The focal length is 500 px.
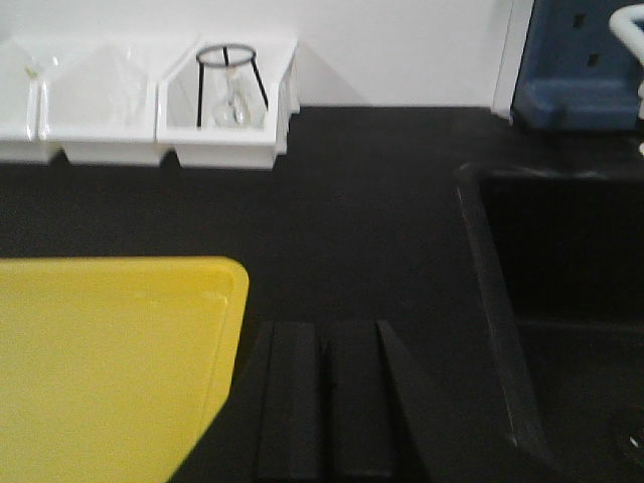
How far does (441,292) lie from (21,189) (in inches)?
21.29

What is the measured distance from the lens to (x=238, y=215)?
0.59 m

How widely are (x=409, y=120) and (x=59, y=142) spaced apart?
49.7cm

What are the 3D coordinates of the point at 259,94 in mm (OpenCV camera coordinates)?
(-86, -179, 683)

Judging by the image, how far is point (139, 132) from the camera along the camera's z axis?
619 millimetres

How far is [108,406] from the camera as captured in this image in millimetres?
388

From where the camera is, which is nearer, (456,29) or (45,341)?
(45,341)

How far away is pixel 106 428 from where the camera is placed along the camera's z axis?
37.4cm

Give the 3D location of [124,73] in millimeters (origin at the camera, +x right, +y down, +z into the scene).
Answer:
(-310, -237, 786)

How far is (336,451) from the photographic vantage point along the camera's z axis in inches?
3.03

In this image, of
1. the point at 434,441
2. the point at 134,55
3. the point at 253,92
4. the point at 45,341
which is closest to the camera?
the point at 434,441

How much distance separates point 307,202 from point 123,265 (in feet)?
0.74

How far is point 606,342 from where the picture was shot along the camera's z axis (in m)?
0.69

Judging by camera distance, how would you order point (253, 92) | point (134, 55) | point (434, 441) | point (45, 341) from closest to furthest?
point (434, 441) < point (45, 341) < point (253, 92) < point (134, 55)

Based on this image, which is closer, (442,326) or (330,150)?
(442,326)

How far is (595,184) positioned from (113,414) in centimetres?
56.6

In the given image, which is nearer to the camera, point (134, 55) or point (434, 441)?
point (434, 441)

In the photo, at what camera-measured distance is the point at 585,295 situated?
69.5 cm

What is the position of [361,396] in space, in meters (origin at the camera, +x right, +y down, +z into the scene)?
(0.007, 0.031, 0.090)

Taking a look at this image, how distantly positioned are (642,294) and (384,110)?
17.74 inches

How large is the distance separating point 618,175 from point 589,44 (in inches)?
7.57

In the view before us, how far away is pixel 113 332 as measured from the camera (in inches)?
17.63

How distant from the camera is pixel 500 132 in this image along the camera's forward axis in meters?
0.74
